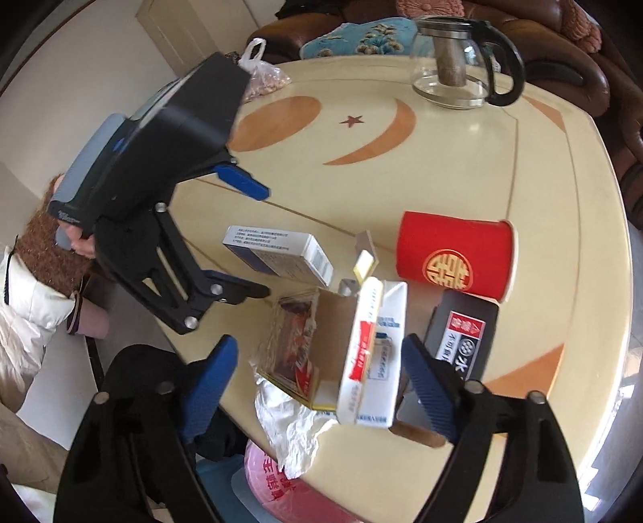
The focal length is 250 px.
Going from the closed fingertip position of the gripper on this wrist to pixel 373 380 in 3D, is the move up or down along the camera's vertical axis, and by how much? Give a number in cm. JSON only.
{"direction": "down", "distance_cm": 2.0}

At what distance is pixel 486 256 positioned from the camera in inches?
5.19

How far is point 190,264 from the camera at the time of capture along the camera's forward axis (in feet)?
0.437

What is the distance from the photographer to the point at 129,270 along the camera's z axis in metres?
0.100

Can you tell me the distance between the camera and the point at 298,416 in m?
0.167

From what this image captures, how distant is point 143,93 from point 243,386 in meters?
3.641

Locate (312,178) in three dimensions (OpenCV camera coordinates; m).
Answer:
(-0.008, -0.118, 0.295)

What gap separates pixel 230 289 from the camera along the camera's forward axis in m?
0.153

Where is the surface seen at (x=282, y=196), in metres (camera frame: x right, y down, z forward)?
(-0.045, -0.094, 0.297)

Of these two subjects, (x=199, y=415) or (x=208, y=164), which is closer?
(x=199, y=415)

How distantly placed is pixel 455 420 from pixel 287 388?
83 millimetres

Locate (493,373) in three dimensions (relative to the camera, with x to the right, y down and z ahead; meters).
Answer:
(0.138, 0.079, 0.147)

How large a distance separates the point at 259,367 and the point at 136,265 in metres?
0.111

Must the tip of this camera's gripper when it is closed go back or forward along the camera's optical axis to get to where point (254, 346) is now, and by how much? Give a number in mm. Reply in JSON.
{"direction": "forward", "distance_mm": 94}

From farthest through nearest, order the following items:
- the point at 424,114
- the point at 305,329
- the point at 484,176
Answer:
the point at 424,114, the point at 484,176, the point at 305,329

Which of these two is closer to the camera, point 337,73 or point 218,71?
point 218,71

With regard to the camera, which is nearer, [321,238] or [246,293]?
[246,293]

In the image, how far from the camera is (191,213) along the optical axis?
0.356 metres

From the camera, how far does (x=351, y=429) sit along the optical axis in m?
0.165

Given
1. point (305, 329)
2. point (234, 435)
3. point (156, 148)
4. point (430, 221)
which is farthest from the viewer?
point (234, 435)

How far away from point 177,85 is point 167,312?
4.49 inches

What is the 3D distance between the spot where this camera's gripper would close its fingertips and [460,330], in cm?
9.9

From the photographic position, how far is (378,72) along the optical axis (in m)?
0.401

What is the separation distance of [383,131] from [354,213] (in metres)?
0.152

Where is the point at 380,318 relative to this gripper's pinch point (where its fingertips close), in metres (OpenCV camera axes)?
(0.033, -0.011, 0.001)

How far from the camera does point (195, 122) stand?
2.49 inches

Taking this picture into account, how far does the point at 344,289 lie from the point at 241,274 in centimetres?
15.5
